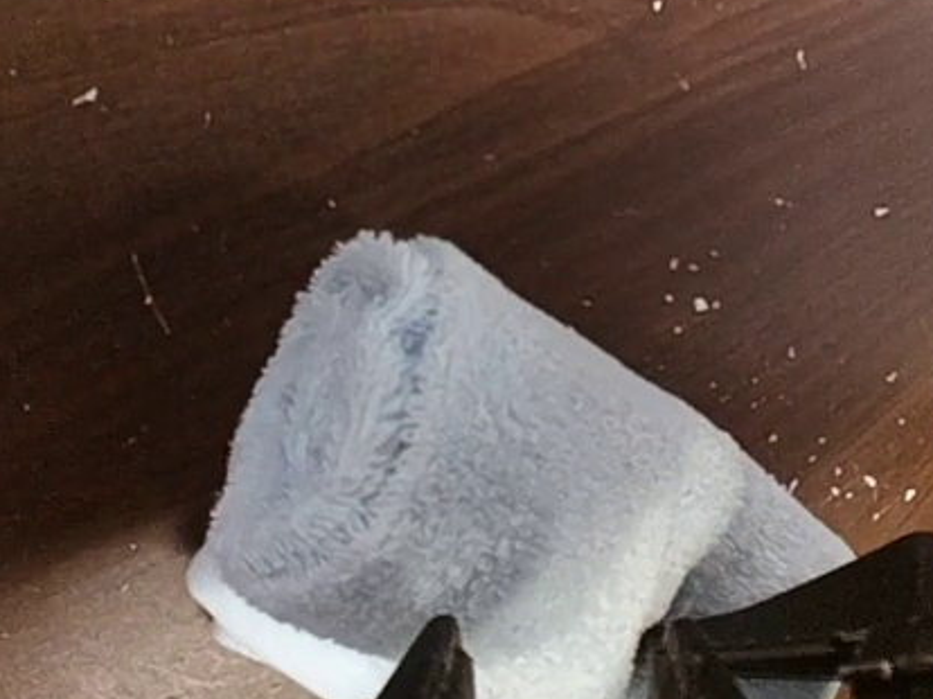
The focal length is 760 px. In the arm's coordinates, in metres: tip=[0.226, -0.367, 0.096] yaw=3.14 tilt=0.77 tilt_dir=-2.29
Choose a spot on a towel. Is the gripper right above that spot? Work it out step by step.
Towel: at (451, 456)
Going straight down, the gripper lands at: (453, 588)
Error right in the picture ≈ -0.001 m
Error up in the picture ≈ 0.024 m
Picture right, in the arm's axes = (cos(yaw), sin(yaw)) = (cos(3.14), sin(3.14)) = (-1.000, 0.002)
Picture up, in the arm's axes = (-sin(yaw), cos(yaw)) = (-0.002, -1.000)
Move = error right × picture right + error up × picture up = -0.001 × (-1.000, 0.002) + 0.024 × (-0.002, -1.000) = (0.001, -0.024) m
Target = tip + move = (0.226, -0.367) + (0.001, -0.024) = (0.227, -0.391) m
Length of the move = √(0.001² + (-0.024)²) = 0.024 m
Lined up (within 0.02 m)? 0.024 ≥ 0.02, so no
